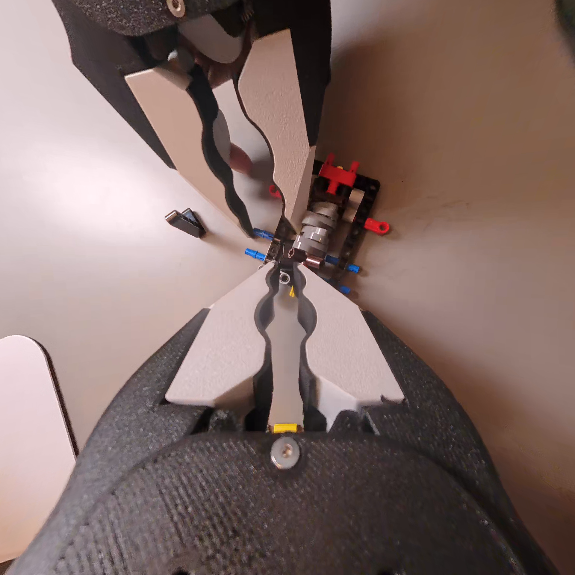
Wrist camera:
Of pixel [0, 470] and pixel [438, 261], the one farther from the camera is pixel [0, 470].
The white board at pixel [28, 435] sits 7.7 inches from the camera.
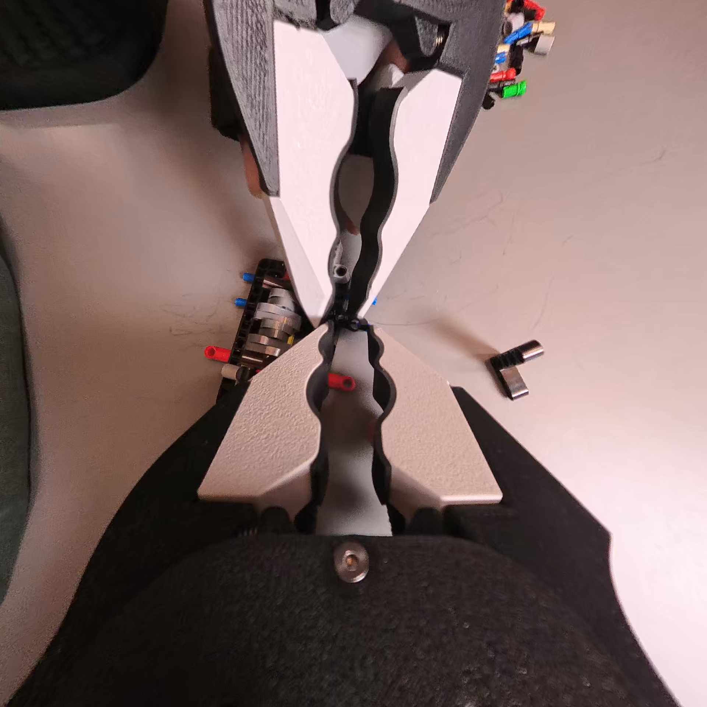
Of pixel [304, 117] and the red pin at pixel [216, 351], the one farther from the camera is the red pin at pixel [216, 351].
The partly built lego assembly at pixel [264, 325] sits 5.8 inches from the camera.
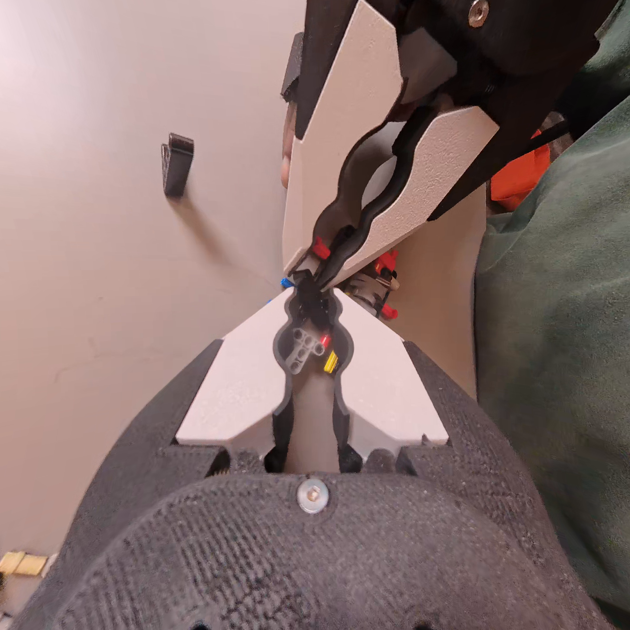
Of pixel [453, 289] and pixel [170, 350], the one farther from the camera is pixel [453, 289].
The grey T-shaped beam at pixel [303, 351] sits 6.1 inches from the camera.
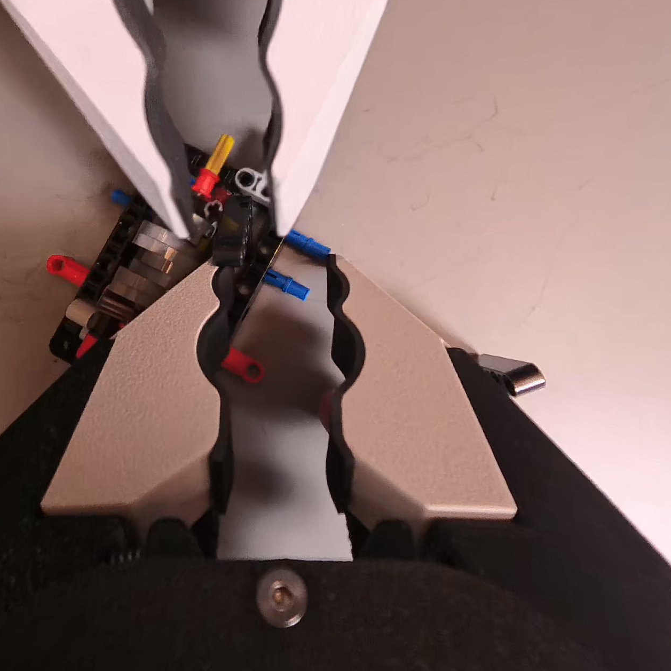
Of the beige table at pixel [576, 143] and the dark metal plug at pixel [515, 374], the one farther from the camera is the beige table.
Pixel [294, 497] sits 6.2 inches from the camera.
